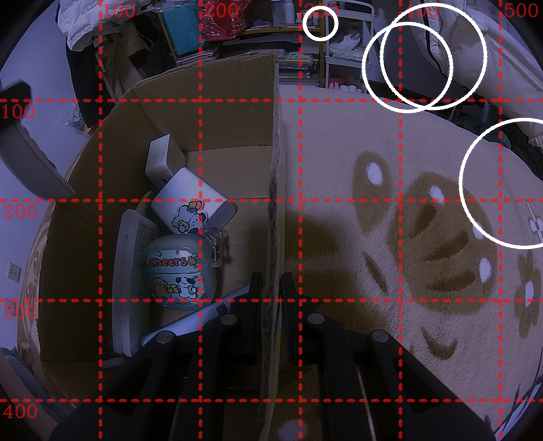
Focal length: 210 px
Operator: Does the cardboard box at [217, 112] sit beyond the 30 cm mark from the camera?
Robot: no
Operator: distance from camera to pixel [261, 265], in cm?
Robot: 16.5 cm
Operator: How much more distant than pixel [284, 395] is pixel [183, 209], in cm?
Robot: 4.4 cm
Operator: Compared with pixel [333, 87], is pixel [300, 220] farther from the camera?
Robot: no
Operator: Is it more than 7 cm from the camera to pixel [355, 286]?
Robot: yes
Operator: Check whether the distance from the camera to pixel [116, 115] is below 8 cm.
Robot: no
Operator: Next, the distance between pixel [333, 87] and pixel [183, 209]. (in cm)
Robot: 99.4 cm
